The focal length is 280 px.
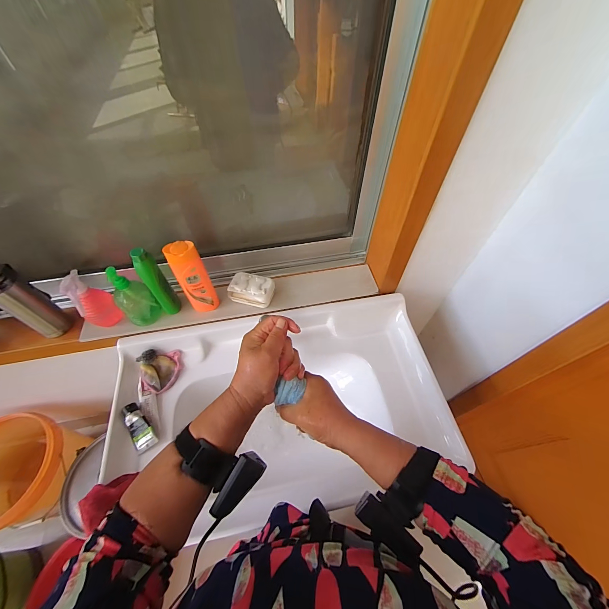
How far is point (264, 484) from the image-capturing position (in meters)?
0.692

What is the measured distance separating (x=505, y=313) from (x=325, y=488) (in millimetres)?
660

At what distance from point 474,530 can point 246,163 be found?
1544 mm

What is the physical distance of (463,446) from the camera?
62.2 cm

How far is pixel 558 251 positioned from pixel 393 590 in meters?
0.682

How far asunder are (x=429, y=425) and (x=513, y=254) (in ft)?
1.538

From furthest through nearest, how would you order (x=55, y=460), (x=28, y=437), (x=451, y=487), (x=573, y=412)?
(x=28, y=437)
(x=55, y=460)
(x=573, y=412)
(x=451, y=487)

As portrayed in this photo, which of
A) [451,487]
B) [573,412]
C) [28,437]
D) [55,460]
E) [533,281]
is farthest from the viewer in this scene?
[28,437]

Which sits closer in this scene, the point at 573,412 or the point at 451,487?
the point at 451,487

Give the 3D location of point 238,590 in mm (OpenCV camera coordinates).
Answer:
(-51, 220, 215)

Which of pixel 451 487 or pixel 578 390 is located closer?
pixel 451 487

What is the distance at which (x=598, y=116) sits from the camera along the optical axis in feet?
1.578

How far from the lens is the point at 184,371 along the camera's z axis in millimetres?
757

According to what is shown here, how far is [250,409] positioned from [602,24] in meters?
0.800

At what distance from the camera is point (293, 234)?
33.22 inches

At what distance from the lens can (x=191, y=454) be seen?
31.0 centimetres

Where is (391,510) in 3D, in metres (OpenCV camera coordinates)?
(0.095, 0.224, 0.304)

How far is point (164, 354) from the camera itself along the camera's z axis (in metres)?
0.747

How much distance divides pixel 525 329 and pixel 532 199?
318mm

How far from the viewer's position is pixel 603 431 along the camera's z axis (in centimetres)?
68.4

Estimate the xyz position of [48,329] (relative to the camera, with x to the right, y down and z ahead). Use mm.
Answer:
(-653, 64, 713)

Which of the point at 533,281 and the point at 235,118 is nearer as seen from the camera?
the point at 533,281

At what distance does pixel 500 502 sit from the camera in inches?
10.79
